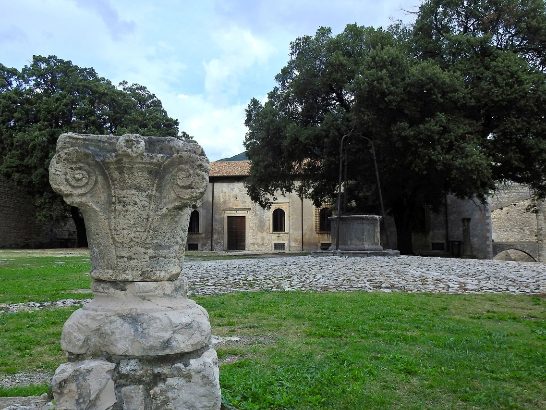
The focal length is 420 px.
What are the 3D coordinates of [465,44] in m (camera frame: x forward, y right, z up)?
(15.62, 7.18, 5.98)

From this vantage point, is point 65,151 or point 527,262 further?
point 527,262

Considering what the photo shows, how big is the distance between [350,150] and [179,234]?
49.1 feet

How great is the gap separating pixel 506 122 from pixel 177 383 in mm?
15998

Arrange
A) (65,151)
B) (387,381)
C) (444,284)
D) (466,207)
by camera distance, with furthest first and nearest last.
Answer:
(466,207), (444,284), (387,381), (65,151)

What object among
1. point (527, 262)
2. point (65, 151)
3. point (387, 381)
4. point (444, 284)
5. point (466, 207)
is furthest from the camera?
point (466, 207)

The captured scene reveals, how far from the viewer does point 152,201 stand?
8.39 ft

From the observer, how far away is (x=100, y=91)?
2345 cm

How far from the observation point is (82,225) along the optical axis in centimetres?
2469

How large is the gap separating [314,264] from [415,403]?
780cm

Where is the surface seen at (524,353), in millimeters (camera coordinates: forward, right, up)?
(3590, 2153, -1266)

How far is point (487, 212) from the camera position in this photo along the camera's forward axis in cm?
2384

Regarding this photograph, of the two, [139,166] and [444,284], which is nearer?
[139,166]

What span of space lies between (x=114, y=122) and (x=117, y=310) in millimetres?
24177

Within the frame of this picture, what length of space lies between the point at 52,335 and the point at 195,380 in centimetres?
265

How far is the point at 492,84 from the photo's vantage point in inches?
582

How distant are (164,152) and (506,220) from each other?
30468 mm

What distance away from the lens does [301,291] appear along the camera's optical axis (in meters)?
7.44

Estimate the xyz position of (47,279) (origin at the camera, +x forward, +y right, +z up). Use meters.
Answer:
(8.71, -4.75, -1.56)

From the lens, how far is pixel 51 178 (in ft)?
8.08

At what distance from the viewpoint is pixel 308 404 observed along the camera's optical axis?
2609 mm

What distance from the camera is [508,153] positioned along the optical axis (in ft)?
49.1

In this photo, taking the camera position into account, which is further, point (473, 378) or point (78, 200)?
point (473, 378)
